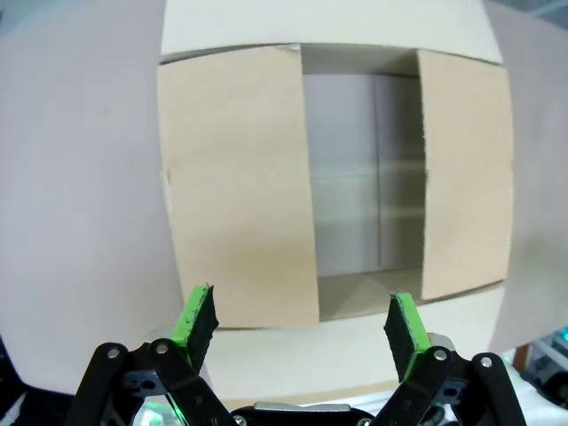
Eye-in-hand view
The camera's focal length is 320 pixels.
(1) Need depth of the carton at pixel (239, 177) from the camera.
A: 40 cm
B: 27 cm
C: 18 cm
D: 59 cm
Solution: B
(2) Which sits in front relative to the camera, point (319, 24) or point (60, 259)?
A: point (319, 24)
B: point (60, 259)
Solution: A
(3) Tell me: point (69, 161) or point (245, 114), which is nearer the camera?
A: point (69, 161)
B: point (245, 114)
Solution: B
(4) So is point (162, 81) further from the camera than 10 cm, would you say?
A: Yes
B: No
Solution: A
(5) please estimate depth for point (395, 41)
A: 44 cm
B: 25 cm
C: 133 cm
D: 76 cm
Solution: B
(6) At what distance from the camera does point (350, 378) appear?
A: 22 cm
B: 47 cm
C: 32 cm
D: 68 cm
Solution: C
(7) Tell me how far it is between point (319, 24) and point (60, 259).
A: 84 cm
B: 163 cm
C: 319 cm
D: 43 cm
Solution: D
